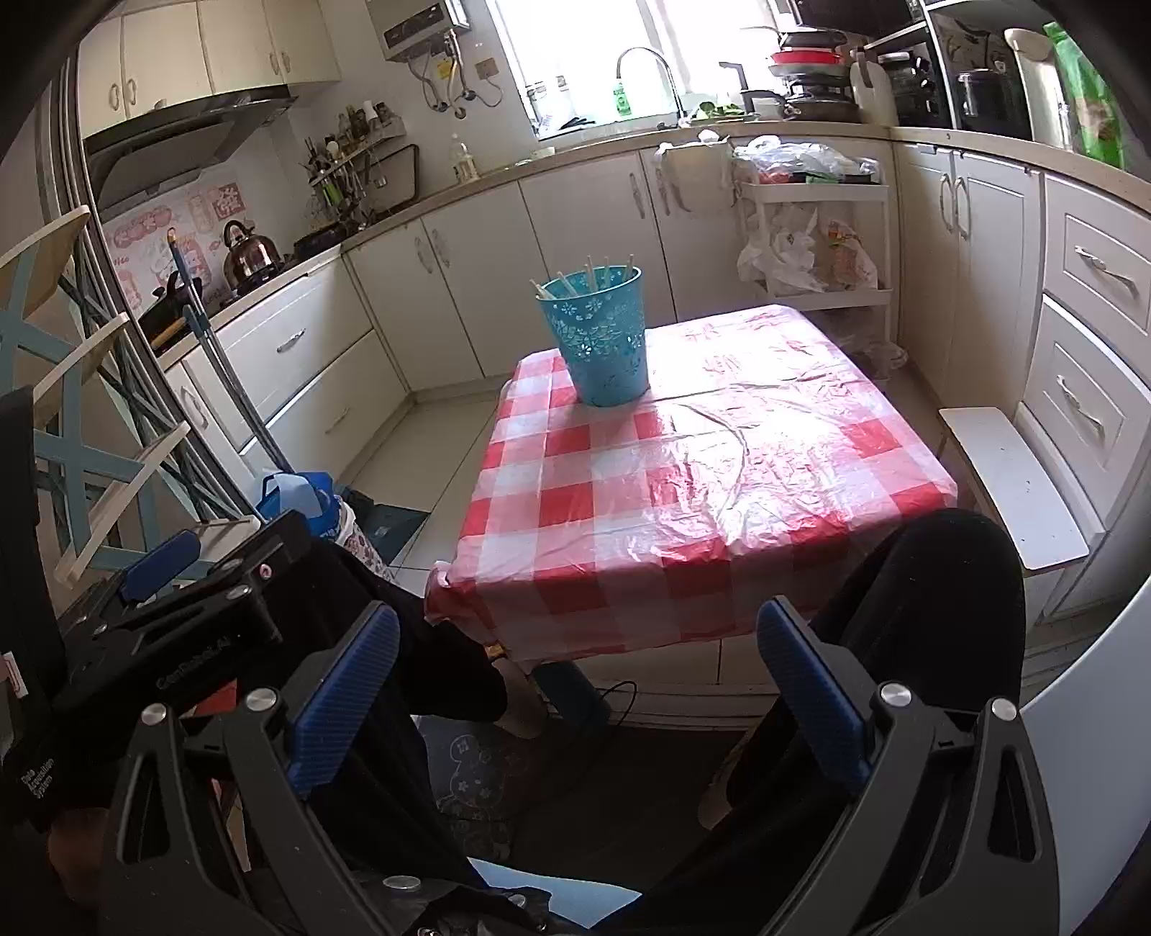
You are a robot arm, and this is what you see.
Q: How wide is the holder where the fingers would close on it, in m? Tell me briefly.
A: I'd estimate 0.110 metres.
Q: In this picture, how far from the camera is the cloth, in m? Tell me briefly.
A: Estimated at 0.429 metres.
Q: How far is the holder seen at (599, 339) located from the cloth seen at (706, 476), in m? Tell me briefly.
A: That's roughly 0.209 metres.
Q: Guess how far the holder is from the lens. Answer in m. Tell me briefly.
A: It's 0.509 metres away.
